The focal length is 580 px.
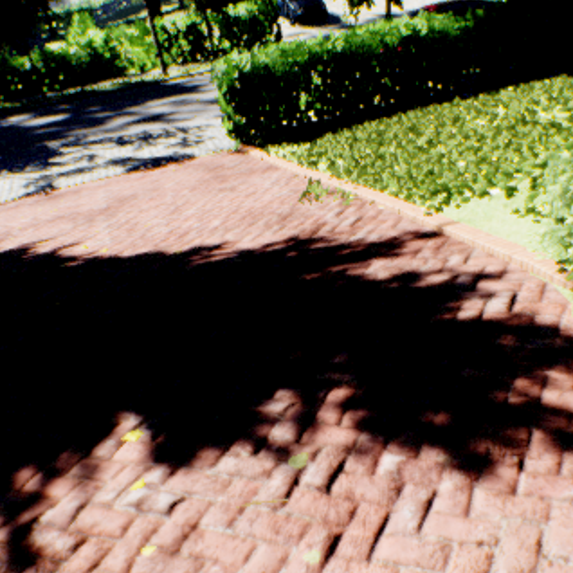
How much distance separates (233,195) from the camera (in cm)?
886

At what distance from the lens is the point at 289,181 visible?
9059 mm

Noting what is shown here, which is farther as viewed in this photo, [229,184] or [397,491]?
[229,184]

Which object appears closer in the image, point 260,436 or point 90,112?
point 260,436

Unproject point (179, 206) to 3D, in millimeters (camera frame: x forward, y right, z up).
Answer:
(8892, -1583, 1152)

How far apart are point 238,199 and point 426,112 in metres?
5.72

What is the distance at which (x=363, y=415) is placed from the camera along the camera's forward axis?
10.5ft

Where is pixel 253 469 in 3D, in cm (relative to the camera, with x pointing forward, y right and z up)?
(297, -17, -98)

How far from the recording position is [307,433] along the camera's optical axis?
315 cm

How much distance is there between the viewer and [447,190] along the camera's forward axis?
6.52 metres

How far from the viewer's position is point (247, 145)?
43.2 ft

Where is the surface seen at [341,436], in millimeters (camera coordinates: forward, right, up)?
(3071, 306, -831)

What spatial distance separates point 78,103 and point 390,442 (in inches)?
908

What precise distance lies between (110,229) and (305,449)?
20.0 feet

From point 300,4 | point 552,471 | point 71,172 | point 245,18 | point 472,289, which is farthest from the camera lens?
point 300,4

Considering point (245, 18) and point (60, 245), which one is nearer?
point (60, 245)

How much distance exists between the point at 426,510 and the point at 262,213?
5.40 meters

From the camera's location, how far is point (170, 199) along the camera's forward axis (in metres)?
9.57

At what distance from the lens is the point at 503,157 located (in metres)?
7.48

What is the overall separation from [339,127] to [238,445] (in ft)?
36.2

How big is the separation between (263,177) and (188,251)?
3.55 meters

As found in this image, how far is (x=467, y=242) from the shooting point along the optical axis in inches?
203

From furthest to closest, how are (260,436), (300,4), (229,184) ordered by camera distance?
(300,4)
(229,184)
(260,436)
